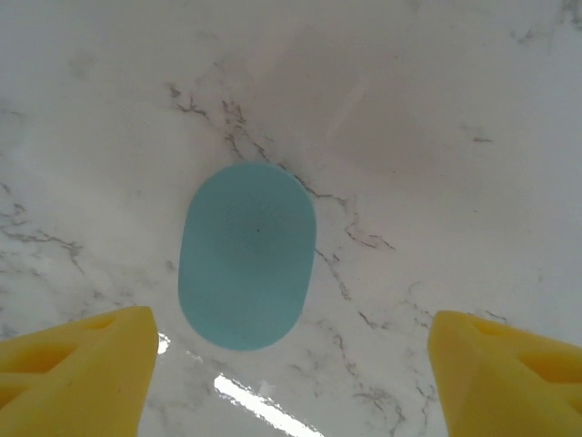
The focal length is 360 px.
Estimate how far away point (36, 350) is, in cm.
6.6
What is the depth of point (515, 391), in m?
0.059
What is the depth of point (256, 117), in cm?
12.5
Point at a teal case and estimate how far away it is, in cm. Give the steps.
Location: (247, 256)
Opposite edges: (234, 349), (259, 163)
Size in pixels = sqrt((259 - 234)^2 + (349 - 163)^2) = 188 px
Actual size: about 5.9 cm
Distance = focal length * actual size / size in pixels = 360 * 5.9 / 188 = 11.3 cm
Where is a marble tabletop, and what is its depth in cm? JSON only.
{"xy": [436, 137], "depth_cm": 12.7}
